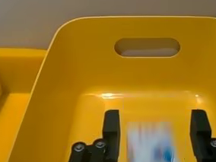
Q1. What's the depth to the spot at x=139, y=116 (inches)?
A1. ~15.2 in.

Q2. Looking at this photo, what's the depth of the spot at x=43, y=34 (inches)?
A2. ~14.7 in.

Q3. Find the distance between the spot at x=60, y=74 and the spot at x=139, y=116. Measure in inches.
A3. ~4.6 in.

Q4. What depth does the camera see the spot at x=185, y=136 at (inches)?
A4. ~14.2 in.

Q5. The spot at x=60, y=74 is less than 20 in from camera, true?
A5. Yep.

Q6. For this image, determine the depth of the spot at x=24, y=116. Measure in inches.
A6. ~9.9 in.

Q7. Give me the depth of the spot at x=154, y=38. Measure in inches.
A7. ~13.9 in.

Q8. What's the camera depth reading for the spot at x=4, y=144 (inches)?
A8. ~14.7 in.

